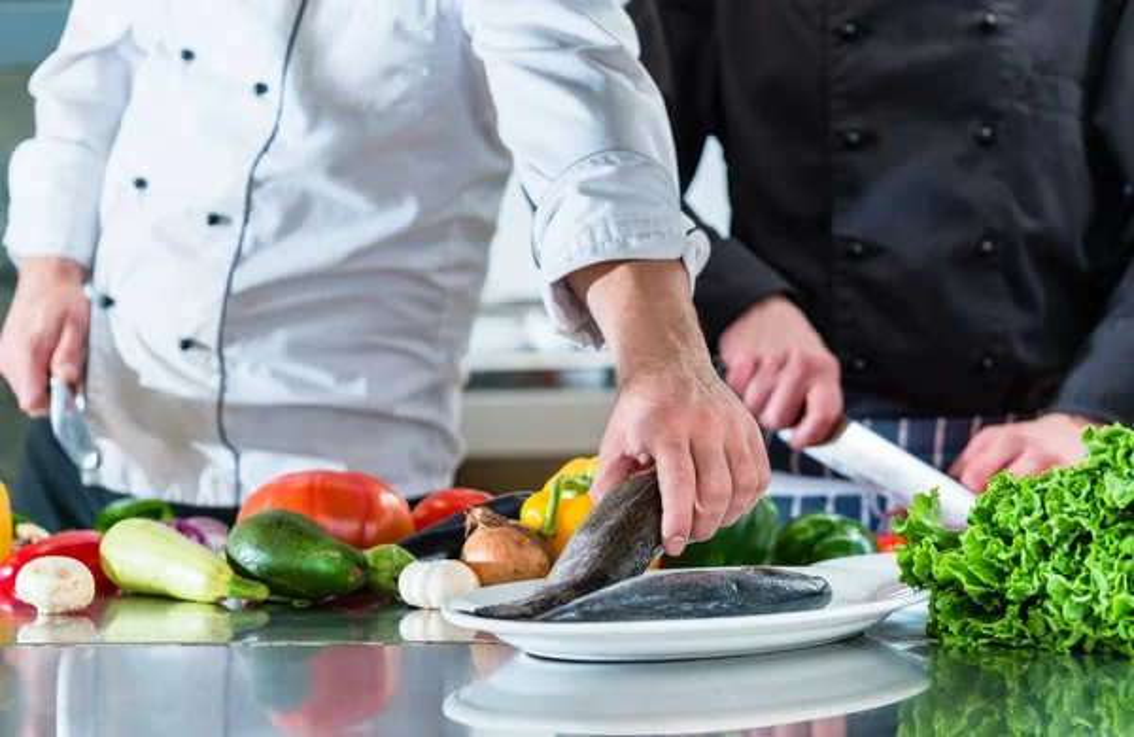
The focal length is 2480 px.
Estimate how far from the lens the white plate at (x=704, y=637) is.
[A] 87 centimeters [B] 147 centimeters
[B] 147 centimeters
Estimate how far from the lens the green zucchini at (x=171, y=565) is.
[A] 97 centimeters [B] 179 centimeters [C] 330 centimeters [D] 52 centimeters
[B] 179 centimeters
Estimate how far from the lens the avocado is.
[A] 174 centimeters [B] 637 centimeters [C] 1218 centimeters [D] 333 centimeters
[A] 174 centimeters
